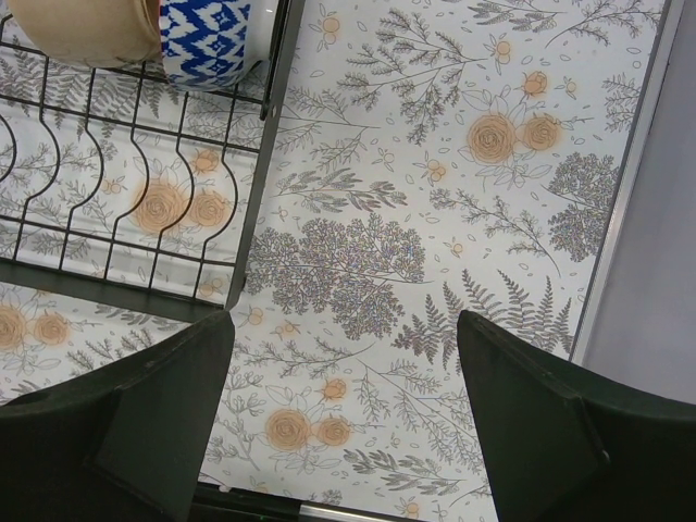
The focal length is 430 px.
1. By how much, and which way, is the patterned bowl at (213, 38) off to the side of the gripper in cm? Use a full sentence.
The left-right offset of the patterned bowl at (213, 38) with respect to the end effector is 7.6 cm left.
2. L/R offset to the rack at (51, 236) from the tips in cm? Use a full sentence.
Taken left-right from the claw, the rack is located 24.8 cm left.
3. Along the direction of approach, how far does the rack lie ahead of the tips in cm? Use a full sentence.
To be level with the rack, the gripper must still advance 16.4 cm.
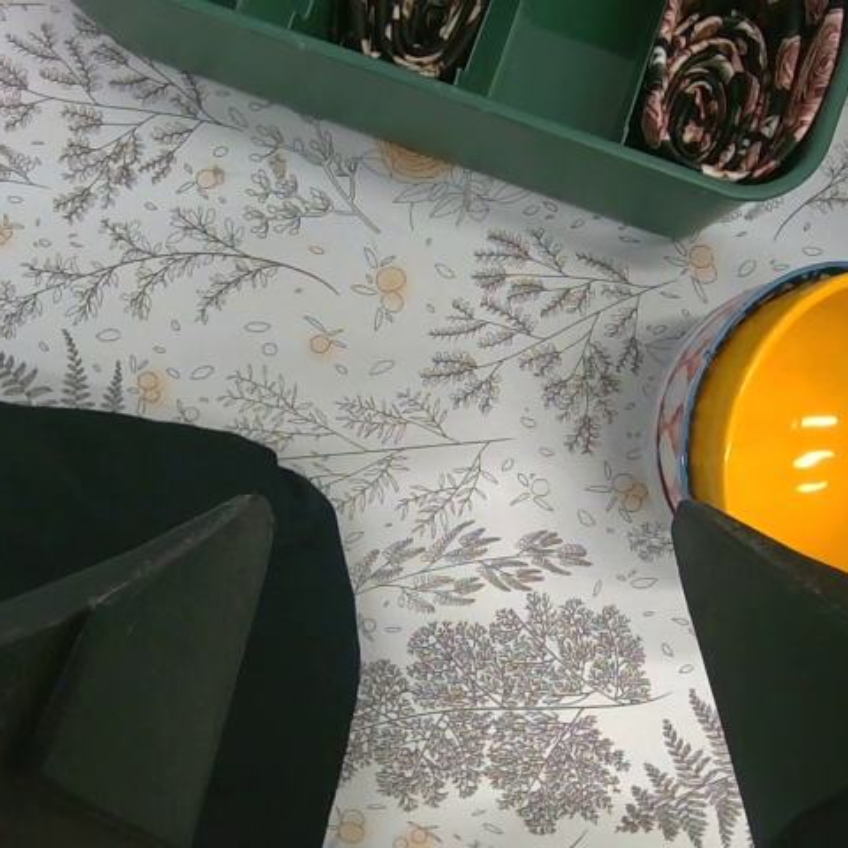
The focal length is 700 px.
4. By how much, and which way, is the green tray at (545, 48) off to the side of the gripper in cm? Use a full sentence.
The left-right offset of the green tray with respect to the end effector is 3.0 cm right.
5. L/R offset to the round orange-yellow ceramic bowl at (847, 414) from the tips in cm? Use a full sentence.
Taken left-right from the claw, the round orange-yellow ceramic bowl is located 13.5 cm right.
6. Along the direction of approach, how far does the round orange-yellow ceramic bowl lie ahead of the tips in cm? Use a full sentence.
To be level with the round orange-yellow ceramic bowl, the gripper must still advance 8.3 cm.
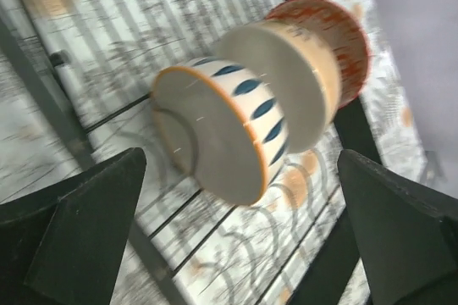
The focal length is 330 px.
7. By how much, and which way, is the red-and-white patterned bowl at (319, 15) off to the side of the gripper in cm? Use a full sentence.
The left-right offset of the red-and-white patterned bowl with respect to the end effector is 6.8 cm right.
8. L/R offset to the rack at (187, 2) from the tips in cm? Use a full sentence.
Taken left-right from the claw, the rack is located 5.3 cm left.
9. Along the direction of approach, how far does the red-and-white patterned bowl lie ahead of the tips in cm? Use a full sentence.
To be level with the red-and-white patterned bowl, the gripper must still advance 17.9 cm.
